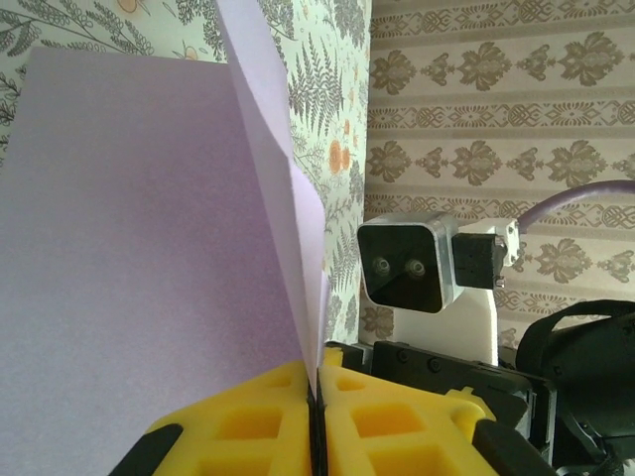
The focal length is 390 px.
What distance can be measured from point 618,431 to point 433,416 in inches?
6.24

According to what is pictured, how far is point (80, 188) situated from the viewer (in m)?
0.15

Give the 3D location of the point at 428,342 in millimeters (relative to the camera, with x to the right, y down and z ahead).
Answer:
(50, 48, 179)

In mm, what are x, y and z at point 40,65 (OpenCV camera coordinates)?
(-109, -67, 148)

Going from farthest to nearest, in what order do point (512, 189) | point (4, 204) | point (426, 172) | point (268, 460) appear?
1. point (426, 172)
2. point (512, 189)
3. point (4, 204)
4. point (268, 460)

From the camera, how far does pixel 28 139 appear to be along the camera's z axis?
0.15m

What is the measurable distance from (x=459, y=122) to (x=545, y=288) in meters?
0.28

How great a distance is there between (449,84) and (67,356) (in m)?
0.59

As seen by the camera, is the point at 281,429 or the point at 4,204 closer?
the point at 281,429

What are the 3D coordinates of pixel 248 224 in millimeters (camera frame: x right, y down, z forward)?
(-30, -6, 162)

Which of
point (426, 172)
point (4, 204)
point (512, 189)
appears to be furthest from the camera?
point (426, 172)

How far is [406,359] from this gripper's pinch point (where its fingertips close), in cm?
9.0

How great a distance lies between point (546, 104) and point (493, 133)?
7.6 cm

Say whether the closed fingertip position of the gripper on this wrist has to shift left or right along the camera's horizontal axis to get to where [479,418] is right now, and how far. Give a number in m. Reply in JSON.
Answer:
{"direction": "right", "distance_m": 0.024}

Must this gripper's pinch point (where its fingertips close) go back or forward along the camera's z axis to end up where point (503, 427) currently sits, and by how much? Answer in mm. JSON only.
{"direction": "back", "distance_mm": 33}

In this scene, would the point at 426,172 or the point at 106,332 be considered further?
the point at 426,172

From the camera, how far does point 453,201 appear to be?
1.972ft

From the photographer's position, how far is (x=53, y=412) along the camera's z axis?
14.5cm

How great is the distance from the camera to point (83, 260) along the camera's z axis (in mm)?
154

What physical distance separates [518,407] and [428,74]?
1.842 ft

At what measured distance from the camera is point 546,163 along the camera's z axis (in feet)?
1.79

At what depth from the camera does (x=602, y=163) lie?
52.1 centimetres

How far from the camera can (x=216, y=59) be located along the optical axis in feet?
0.81

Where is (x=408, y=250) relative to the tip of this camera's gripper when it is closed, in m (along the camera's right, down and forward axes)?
(0.034, -0.030, 0.064)

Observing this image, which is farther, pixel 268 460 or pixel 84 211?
pixel 84 211

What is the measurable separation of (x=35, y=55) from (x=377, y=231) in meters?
0.15

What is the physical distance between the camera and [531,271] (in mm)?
573
